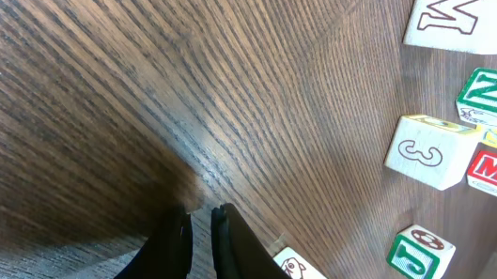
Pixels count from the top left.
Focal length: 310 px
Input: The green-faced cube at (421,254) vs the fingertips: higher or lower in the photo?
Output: lower
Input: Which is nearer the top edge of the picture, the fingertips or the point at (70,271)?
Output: the fingertips
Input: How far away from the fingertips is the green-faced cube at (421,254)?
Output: ~216 mm
